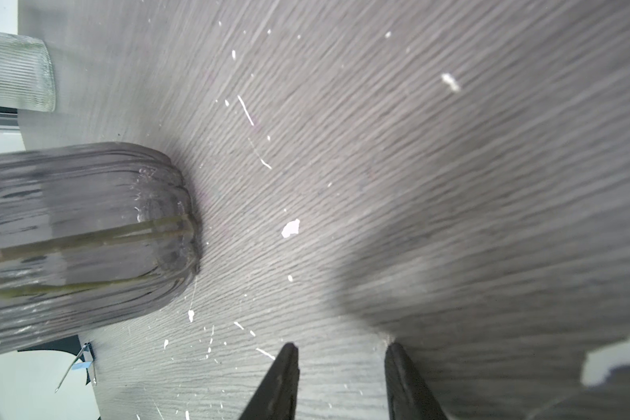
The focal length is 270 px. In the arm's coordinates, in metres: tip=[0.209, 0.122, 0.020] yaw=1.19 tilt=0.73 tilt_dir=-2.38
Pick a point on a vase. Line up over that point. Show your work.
Vase: at (82, 242)
Spot straight below the gripper: (362, 336)
Error right in the picture ≈ -0.134 m
Error up in the picture ≈ 0.024 m
Picture right, in the arm's axes = (cos(yaw), sin(yaw)) = (cos(1.19), sin(1.19)) = (0.372, 0.928)
Picture up, in the arm's axes = (-sin(yaw), cos(yaw)) = (-0.928, 0.372)
Move = error right * picture right + error up * picture up = -0.134 * (0.372, 0.928) + 0.024 * (-0.928, 0.372) = (-0.072, -0.115) m
Goal = tip + move = (0.209, 0.122) + (-0.072, -0.115) = (0.137, 0.007) m
Distance to move = sqrt((-0.072)^2 + (-0.115)^2) = 0.136 m
Already lined up (within 0.02 m)? 0.136 >= 0.02, so no
